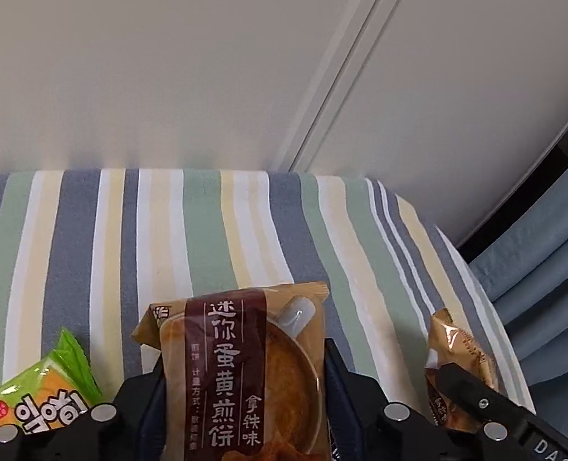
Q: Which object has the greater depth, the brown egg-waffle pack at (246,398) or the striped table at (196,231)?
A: the striped table
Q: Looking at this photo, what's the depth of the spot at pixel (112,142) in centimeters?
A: 22.9 centimeters
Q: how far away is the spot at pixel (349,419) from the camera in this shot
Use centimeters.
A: 7.8 centimeters
